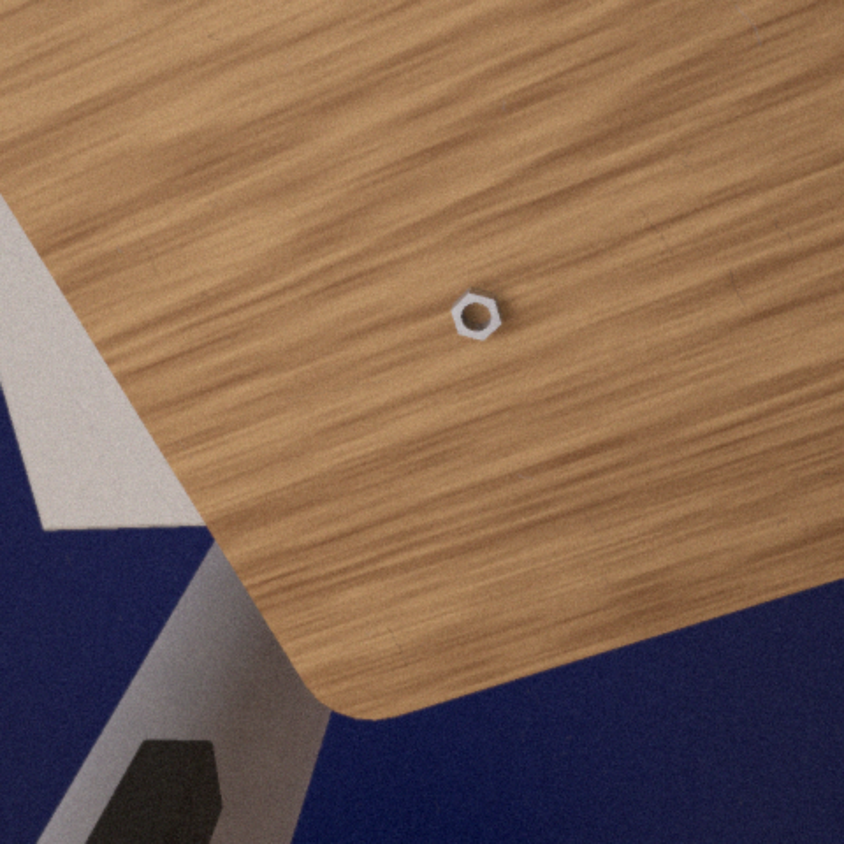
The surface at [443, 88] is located 14cm from the end effector's fingertips.
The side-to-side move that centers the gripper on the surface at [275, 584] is 7cm left.
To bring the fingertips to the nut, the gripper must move 2cm left, 1cm up and 12cm forward.
